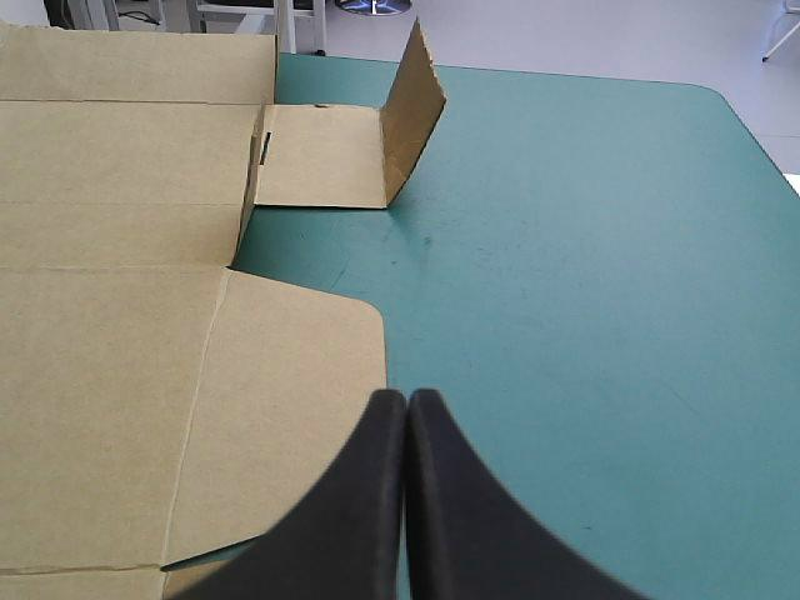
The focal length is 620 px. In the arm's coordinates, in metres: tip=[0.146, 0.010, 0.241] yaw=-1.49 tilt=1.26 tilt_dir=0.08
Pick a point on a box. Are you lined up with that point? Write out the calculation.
Box: pixel (168, 425)
Going straight down, the gripper lands: below the picture
Gap right in the picture ≈ -0.113 m
Gap up in the picture ≈ 0.117 m
Picture right, in the arm's axes = (cos(yaw), sin(yaw)) = (cos(-1.49), sin(-1.49)) = (0.081, -0.997)
Picture up, in the arm's axes = (-sin(yaw), cos(yaw)) = (0.997, 0.081)
Move = gap right × picture right + gap up × picture up = -0.113 × (0.081, -0.997) + 0.117 × (0.997, 0.081) = (0.107, 0.122) m
Goal = tip + move = (0.146, 0.010) + (0.107, 0.122) = (0.253, 0.132) m
Distance to move = √(0.107² + 0.122²) = 0.162 m
Lined up (within 0.02 m)? 0.162 ≥ 0.02, so no
